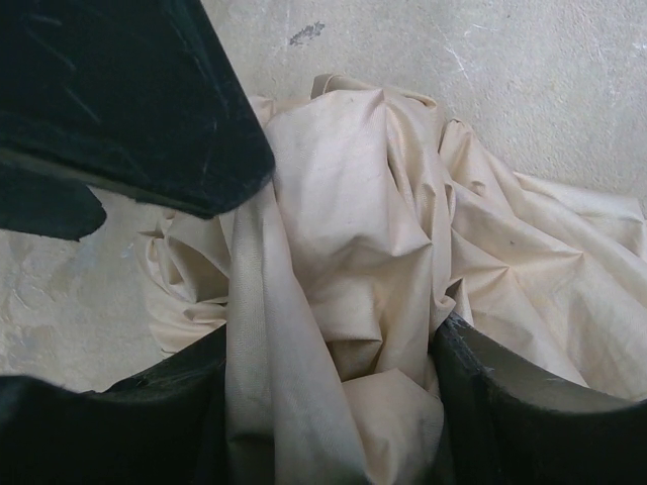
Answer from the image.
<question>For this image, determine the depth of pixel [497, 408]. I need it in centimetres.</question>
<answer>6.3</answer>
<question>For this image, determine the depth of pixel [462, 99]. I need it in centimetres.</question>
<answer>14.6</answer>
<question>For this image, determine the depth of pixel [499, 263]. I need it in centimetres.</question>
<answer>14.3</answer>
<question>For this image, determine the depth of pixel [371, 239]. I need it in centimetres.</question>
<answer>8.4</answer>
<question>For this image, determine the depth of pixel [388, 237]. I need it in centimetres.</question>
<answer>8.6</answer>
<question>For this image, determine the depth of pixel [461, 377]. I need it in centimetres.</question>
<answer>8.5</answer>
